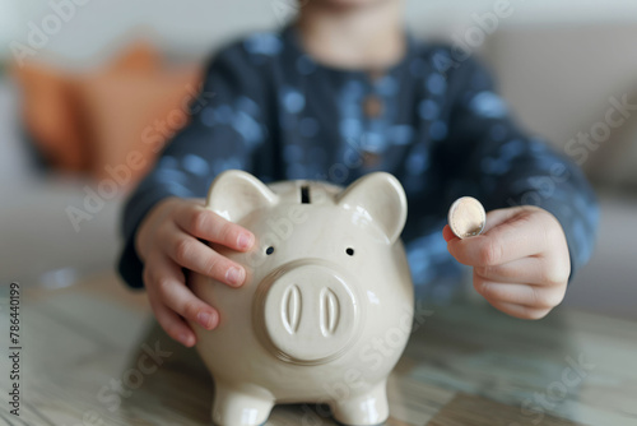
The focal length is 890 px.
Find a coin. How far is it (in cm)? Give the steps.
Location: (466, 217)
Edges: (466, 197), (466, 237)
Apparent span = 237 − 197 = 40 px
Physical span ≈ 2.3 cm
Depth = focal length × physical span ÷ apparent span = 890 × 2.3 ÷ 40 = 51.2 cm
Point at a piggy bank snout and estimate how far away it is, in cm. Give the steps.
Location: (307, 313)
Edges: (260, 285), (353, 339)
Apparent span = √((353 − 260)² + (339 − 285)²) = 108 px
Physical span ≈ 5.9 cm
Depth = focal length × physical span ÷ apparent span = 890 × 5.9 ÷ 108 = 48.6 cm
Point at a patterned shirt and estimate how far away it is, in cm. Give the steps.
Location: (365, 138)
Edges: (181, 130), (582, 176)
Apparent span = √((582 − 181)² + (176 − 130)²) = 404 px
Physical span ≈ 36.0 cm
Depth = focal length × physical span ÷ apparent span = 890 × 36.0 ÷ 404 = 79.3 cm
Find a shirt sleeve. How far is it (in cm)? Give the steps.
Location: (203, 147)
Edges: (119, 269), (256, 70)
Apparent span = √((256 − 119)² + (269 − 70)²) = 242 px
Physical span ≈ 20.3 cm
Depth = focal length × physical span ÷ apparent span = 890 × 20.3 ÷ 242 = 74.7 cm
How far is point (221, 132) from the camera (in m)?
0.74
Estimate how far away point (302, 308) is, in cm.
48.5
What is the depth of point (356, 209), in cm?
51.6
